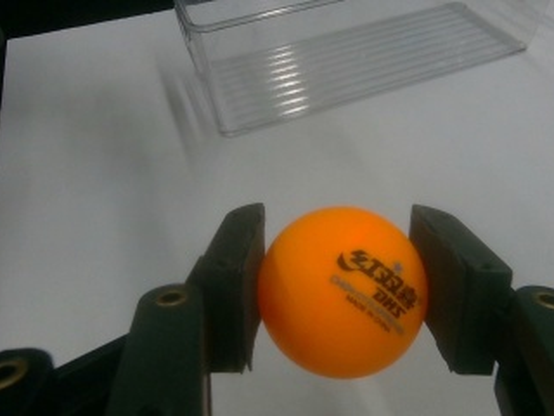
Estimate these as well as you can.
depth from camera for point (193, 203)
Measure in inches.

8.6 in

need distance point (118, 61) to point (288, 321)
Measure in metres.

0.317 m

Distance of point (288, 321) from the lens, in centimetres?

6.8 cm

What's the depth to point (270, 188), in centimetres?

21.8 cm

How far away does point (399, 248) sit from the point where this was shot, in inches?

2.7 in

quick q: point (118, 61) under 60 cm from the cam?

yes

